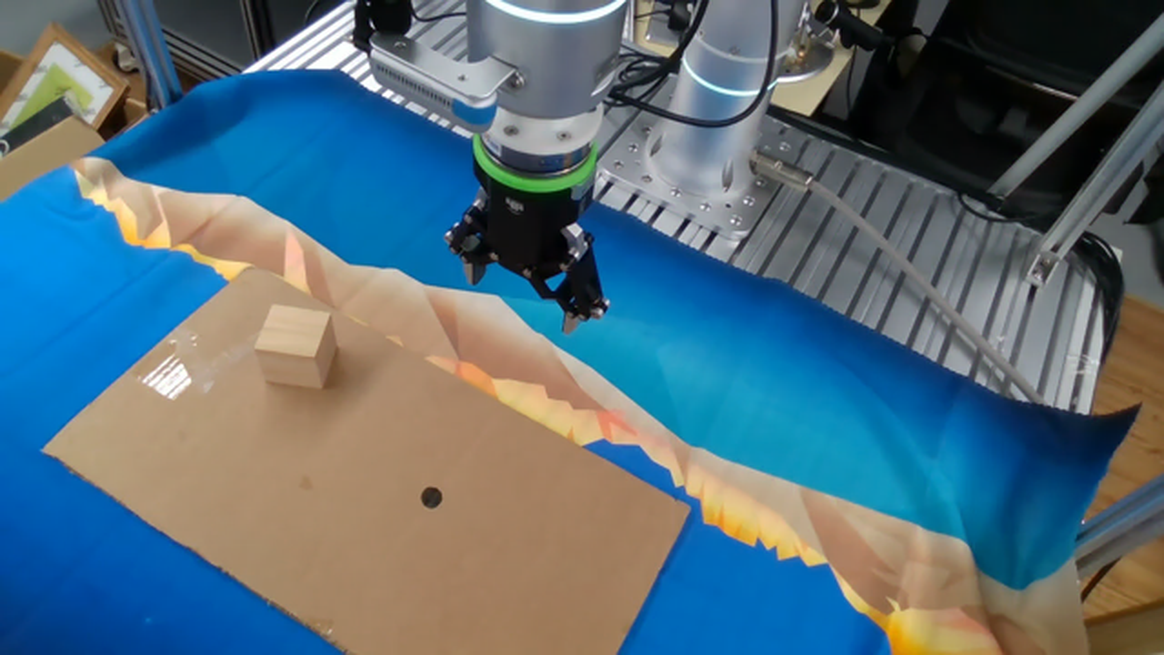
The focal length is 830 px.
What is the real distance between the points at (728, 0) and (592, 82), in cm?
50.4
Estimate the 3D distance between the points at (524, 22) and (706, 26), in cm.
56.6
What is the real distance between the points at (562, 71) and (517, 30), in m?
0.037
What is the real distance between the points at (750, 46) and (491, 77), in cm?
54.6
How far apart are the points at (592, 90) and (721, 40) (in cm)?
51.3
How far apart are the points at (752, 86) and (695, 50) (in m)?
0.082
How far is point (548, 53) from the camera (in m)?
0.485
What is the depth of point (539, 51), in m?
0.484
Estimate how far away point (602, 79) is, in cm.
52.1
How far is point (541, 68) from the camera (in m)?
0.493
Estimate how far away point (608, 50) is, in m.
0.505
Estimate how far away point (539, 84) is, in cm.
50.3
